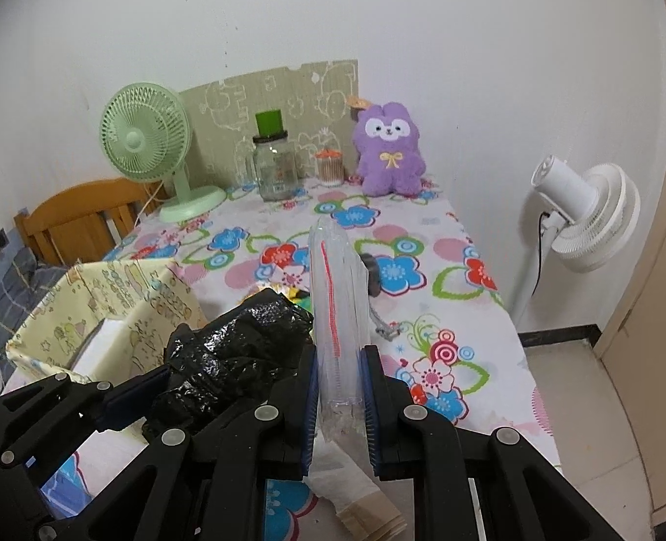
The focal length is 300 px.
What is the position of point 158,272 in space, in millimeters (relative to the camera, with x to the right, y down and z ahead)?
(-177, 1, 270)

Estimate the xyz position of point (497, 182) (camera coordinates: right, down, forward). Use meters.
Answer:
(0.425, -0.231, 0.679)

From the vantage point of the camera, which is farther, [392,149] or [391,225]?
[392,149]

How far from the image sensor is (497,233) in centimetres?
76.2

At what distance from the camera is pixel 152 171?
50.8cm

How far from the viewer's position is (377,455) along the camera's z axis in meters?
0.067

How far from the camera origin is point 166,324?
0.783 feet

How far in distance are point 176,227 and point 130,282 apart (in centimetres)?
32.8

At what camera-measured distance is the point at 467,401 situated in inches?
8.60

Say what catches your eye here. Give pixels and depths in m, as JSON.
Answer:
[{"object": "wooden chair", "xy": [82, 223], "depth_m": 0.787}, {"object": "floral tablecloth", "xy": [439, 286], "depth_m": 0.342}, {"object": "white floor fan", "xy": [586, 218], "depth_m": 0.487}]

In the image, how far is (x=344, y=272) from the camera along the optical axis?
0.138 m

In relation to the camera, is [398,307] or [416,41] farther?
[416,41]

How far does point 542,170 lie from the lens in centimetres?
53.7

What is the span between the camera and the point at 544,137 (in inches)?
23.06

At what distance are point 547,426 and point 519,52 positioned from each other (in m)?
0.763

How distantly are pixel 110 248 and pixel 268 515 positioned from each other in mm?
1049

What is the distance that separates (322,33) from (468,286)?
1.970 feet

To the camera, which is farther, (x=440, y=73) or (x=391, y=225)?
(x=440, y=73)
